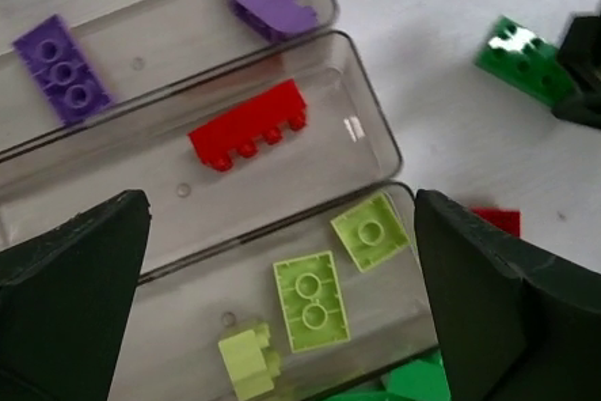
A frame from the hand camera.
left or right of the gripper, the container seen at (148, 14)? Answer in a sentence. The lateral correction needed for the container seen at (148, 14) is to the left.
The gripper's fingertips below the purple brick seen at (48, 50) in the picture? Yes.
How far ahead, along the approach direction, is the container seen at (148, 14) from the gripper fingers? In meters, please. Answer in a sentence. Along the tool axis, the container seen at (148, 14) sits beyond the tool tip by 0.184 metres.
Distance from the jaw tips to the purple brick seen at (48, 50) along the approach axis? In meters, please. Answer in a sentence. To be level with the purple brick seen at (48, 50), the gripper must still advance 0.151 metres.
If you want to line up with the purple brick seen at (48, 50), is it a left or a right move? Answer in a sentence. Horizontally, the purple brick seen at (48, 50) is offset from the gripper to the left.
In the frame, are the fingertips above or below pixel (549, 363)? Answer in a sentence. The fingertips appear above pixel (549, 363) in the frame.
